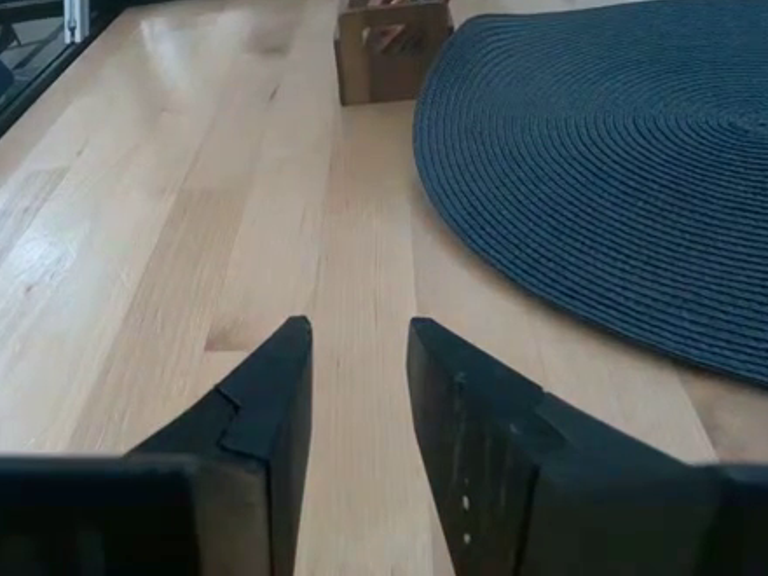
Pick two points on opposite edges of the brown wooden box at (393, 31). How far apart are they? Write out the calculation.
Physical size ≈ 7.1 cm
Endpoints: (338, 24), (445, 38)
Apparent size = sqrt((445 - 338)^2 + (38 - 24)^2) = 108 px
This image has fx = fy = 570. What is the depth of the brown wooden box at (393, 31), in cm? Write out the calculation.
Depth = focal length * physical size / apparent size = 570 * 7.1 / 108 = 37.5 cm
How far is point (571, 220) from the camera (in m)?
0.28
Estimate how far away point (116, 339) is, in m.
0.27
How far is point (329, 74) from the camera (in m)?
0.46
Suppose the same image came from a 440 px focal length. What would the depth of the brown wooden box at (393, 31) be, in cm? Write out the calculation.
Depth = focal length * physical size / apparent size = 440 * 7.1 / 108 = 28.9 cm
